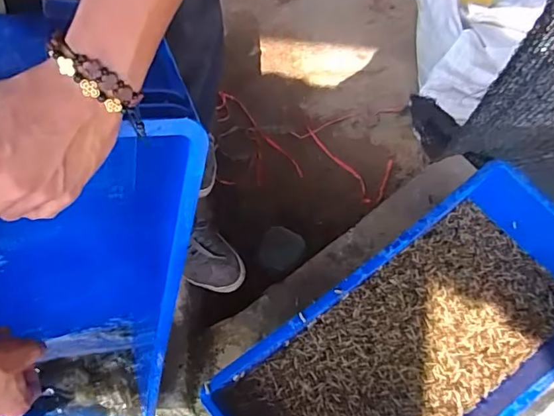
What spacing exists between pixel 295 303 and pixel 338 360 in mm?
150

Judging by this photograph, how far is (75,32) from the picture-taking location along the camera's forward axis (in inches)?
11.88

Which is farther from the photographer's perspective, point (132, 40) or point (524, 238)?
point (524, 238)

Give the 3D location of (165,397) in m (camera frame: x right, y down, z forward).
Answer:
(-0.201, 0.340, 0.824)

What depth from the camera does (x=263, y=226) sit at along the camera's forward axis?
3.981ft

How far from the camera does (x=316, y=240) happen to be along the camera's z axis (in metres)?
1.171

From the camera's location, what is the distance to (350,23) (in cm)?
153.0

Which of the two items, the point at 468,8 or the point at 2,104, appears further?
the point at 468,8

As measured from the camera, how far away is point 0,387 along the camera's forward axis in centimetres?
41.4

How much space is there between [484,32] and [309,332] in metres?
0.759

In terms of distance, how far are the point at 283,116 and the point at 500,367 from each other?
85.0 cm

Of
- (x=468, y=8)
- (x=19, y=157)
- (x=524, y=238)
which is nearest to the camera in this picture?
(x=19, y=157)

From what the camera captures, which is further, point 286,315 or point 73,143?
point 286,315

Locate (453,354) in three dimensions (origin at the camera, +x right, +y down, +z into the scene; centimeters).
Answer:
(32.1, 27.2, 88.1)

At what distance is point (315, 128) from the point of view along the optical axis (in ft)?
4.556

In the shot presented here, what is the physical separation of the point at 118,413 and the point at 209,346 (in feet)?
0.702

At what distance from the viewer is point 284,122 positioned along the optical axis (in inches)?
54.71

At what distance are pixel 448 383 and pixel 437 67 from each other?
743 millimetres

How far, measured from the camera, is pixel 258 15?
1512mm

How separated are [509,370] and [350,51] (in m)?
0.976

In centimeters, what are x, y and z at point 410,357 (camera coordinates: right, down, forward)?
(24.3, 27.7, 88.0)

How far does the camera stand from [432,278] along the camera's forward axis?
3.100ft

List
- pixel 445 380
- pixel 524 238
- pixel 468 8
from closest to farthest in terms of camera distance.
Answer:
pixel 445 380 < pixel 524 238 < pixel 468 8
